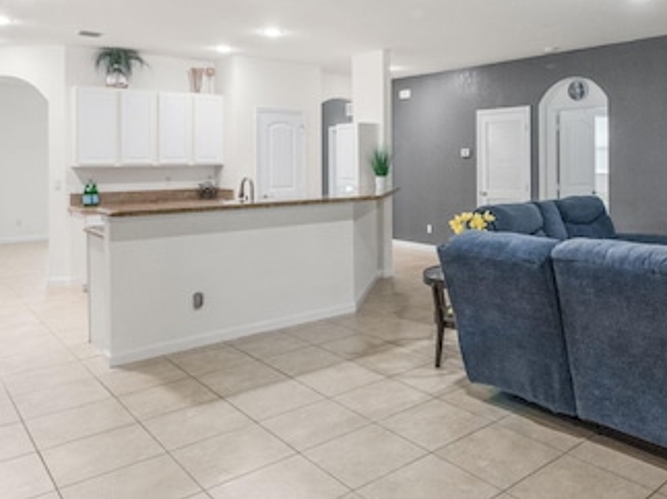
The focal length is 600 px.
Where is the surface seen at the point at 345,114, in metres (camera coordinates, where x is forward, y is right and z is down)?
(10.88, 0.26, -2.48)

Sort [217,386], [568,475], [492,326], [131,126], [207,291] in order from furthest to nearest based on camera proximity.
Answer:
[131,126] → [207,291] → [217,386] → [492,326] → [568,475]

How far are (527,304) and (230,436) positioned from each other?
159cm

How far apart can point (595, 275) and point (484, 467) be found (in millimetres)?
980

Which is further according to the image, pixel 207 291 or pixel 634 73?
pixel 634 73

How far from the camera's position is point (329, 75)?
913 cm

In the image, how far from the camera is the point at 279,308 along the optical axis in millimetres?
5088

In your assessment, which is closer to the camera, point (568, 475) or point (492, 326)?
point (568, 475)

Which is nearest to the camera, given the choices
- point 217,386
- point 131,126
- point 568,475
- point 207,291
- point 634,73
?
point 568,475

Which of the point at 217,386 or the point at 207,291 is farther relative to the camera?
the point at 207,291

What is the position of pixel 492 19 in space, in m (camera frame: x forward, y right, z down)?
(5.09, 1.44, -2.09)

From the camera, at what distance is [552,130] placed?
23.7 feet

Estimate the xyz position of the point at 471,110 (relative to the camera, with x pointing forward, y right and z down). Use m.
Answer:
(7.95, 1.92, -1.92)

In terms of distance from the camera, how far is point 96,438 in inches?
134

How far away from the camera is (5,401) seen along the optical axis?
4.00 metres

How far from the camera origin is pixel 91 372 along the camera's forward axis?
439 cm

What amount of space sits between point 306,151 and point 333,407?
502 centimetres

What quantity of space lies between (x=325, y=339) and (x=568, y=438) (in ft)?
7.08

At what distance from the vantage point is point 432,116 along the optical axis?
28.2ft

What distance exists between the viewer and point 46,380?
430cm

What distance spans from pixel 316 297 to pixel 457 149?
394cm

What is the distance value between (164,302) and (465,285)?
2.29 m

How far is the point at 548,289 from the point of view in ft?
9.06
